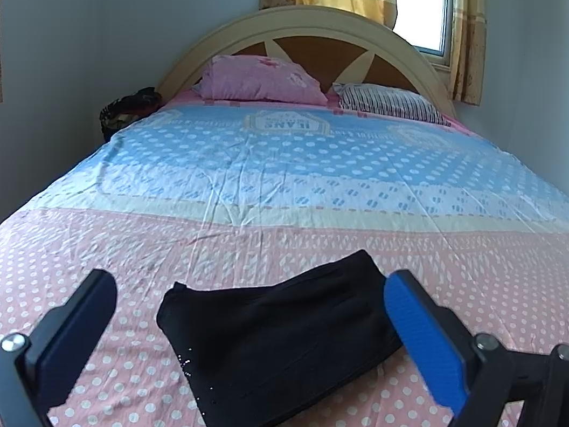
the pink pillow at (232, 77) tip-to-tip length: 0.58 meters
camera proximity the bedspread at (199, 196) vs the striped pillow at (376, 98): the bedspread
